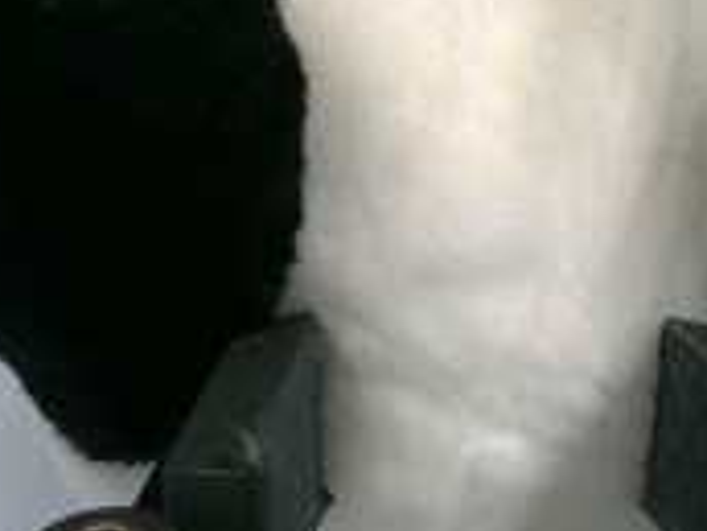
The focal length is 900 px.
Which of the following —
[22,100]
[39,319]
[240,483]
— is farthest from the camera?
[39,319]

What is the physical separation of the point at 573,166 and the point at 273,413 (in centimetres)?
4.2

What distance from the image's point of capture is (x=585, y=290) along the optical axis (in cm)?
9.4

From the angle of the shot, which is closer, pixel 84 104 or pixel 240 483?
pixel 240 483

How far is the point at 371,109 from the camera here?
0.309 feet

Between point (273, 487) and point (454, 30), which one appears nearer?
point (273, 487)

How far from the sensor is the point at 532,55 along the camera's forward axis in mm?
96

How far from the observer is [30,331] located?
0.11 meters

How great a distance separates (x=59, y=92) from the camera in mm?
89

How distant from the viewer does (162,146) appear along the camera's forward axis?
0.319 ft

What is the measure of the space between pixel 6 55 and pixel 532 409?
0.205ft

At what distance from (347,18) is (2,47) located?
3.4 centimetres

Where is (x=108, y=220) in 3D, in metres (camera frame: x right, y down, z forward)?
(-0.027, -0.005, 0.101)

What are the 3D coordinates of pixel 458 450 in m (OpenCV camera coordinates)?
(0.012, 0.020, 0.096)

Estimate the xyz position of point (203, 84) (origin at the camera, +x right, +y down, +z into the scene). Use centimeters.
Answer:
(-1.5, -1.9, 9.6)

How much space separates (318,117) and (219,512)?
4.4 cm

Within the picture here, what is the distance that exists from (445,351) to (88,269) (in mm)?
42

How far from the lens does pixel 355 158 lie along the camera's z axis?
0.10 m

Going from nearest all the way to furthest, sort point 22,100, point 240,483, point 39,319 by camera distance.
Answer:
1. point 240,483
2. point 22,100
3. point 39,319

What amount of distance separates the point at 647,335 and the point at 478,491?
2.5 cm

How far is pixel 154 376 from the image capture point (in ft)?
0.34

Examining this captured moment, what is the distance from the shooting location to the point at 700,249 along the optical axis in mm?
99

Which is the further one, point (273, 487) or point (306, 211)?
point (306, 211)
